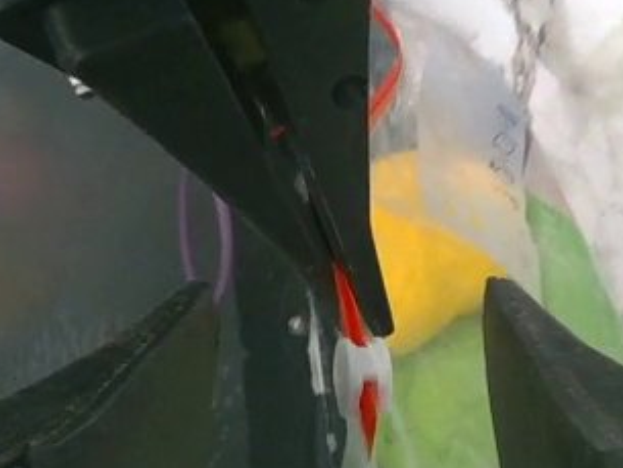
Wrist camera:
which of the surface at <454, 364> and the surface at <101, 456> does the camera see from farther away
[A] the surface at <101, 456>
[B] the surface at <454, 364>
[B]
Next, the distance between the surface at <560, 19> and the surface at <346, 35>.
[A] 872 millimetres
[B] 399 millimetres
[B]
Say how far the surface at <315, 452> is from the surface at <454, 364>.
[A] 355 millimetres
[B] 239 millimetres
[B]
need distance the surface at <101, 456> to the surface at <60, 301>
[A] 636 millimetres
[B] 1234 millimetres
[A]
Of the surface at <570, 350> and the surface at <346, 35>, which has the smaller depth?
[A] the surface at <570, 350>
[B] the surface at <346, 35>
[A]
